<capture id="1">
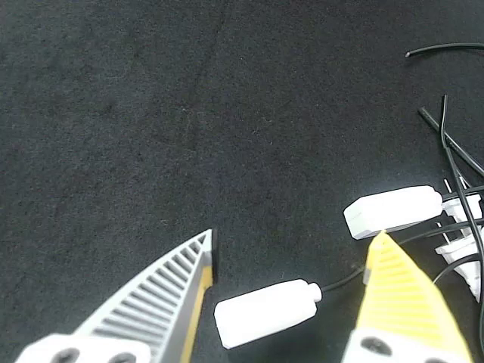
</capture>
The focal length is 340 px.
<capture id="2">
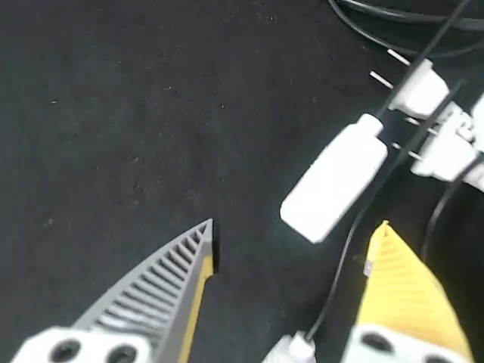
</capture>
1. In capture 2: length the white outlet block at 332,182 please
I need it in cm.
5.4 cm, roughly.
